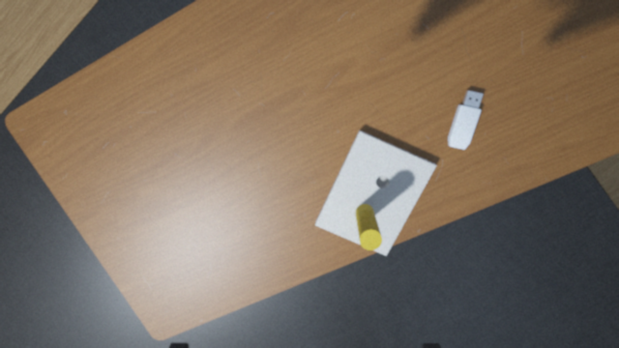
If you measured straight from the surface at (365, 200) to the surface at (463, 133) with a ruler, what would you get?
Around 10 cm.

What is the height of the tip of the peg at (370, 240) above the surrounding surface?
Around 5 cm.

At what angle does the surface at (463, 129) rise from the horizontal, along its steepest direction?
Around 0°.

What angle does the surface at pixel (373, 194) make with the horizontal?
Around 0°.

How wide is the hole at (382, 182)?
Around 1 cm.

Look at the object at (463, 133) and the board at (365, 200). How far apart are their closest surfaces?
Around 2 cm.

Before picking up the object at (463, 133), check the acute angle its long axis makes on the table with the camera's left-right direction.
Around 78°.

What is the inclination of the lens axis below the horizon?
Around 75°.

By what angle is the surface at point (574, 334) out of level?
Around 0°.

